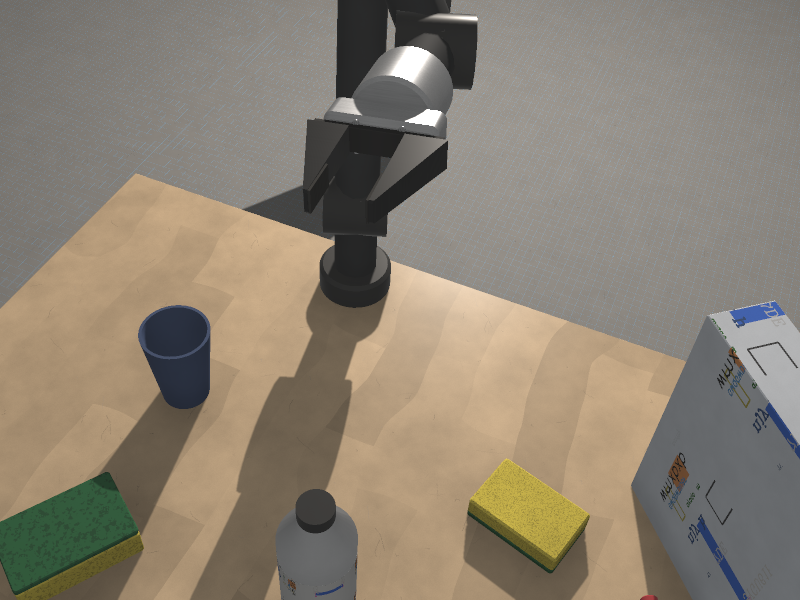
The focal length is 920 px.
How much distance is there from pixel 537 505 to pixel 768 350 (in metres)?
0.264

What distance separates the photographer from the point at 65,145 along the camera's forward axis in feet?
7.728

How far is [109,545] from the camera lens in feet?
2.573

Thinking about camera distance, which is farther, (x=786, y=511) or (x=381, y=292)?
(x=381, y=292)

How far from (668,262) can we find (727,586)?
4.936 feet

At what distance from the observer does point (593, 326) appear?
6.649 feet

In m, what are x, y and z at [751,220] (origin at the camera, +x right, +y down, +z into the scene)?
(0.878, -0.199, 2.292)

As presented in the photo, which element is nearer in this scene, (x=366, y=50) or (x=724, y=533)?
(x=724, y=533)

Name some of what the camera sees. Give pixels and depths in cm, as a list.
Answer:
- sponge [528,515]: 83.5 cm

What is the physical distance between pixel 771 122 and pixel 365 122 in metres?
2.237

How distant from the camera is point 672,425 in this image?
0.791m

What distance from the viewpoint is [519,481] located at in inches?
33.80

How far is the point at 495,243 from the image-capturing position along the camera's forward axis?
2190mm

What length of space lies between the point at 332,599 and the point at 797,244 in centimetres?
186.3

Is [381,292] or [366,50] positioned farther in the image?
[381,292]

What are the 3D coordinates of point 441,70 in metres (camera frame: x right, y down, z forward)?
(0.031, -0.173, 0.690)

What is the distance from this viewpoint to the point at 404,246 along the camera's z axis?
7.111 ft

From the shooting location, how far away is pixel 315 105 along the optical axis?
2.524 meters
